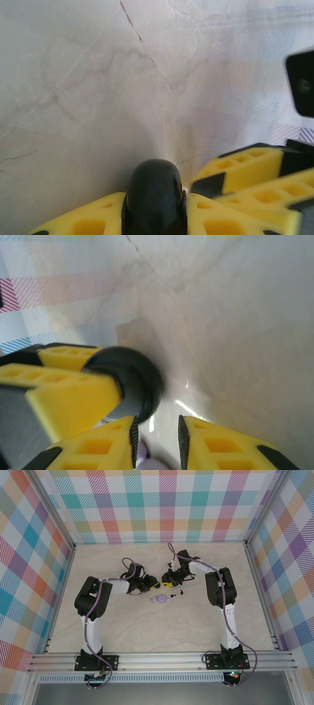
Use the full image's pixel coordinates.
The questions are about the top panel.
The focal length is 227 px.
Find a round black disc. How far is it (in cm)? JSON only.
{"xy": [155, 184], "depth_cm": 8.1}
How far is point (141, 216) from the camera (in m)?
0.07
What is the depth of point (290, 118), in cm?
41.4
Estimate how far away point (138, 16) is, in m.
0.09
